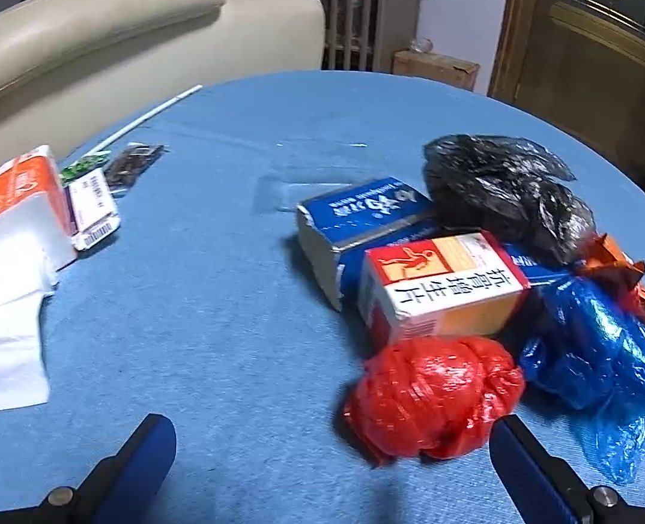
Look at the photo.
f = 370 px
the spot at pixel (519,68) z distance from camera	194.7 centimetres.
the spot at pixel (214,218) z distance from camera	28.4 centimetres.
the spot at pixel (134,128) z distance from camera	45.1 centimetres.
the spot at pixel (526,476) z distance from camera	7.2 centimetres.
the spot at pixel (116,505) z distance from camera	6.1 centimetres.
